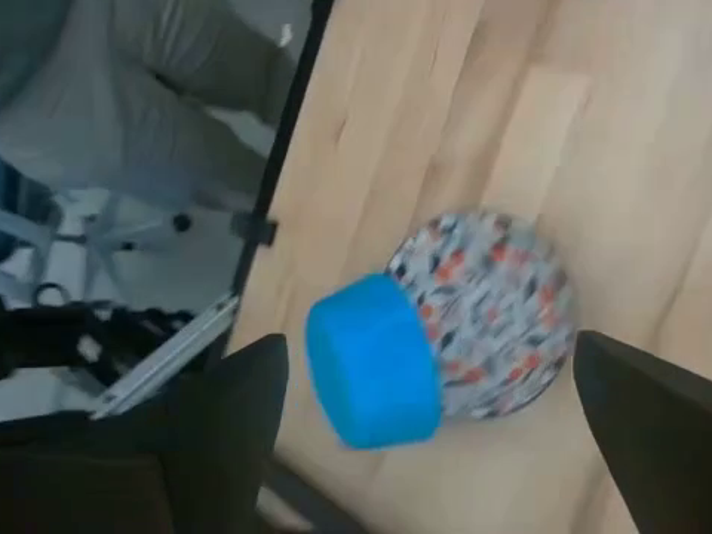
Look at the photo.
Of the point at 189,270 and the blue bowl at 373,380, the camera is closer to the blue bowl at 373,380.
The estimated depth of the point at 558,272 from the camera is 0.250m.
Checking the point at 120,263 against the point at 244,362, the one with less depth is the point at 244,362.
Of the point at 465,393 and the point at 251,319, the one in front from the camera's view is the point at 465,393.
